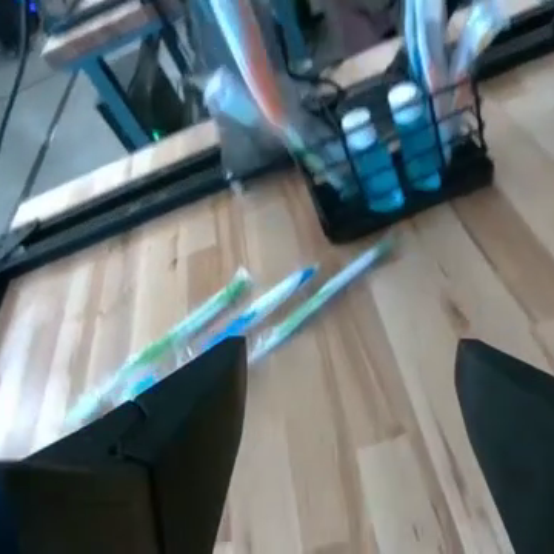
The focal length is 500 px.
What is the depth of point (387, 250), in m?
0.419
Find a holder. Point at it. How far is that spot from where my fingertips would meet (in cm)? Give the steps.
Where the fingertips would meet: pixel (361, 369), depth ≈ 11.0 cm
Holder: pixel (348, 220), depth ≈ 43.1 cm
Forward = object depth − fingertip depth = 43.1 − 11.0 = 32.1 cm
Right of the fingertips ≈ 1.8 cm
Down from the fingertips ≈ -7.2 cm
Total distance = √(forward² + right² + down²) = √(32.1² + 1.8² + (-7.2)²) = 32.9 cm
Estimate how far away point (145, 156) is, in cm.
68.5
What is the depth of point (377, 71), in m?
0.615
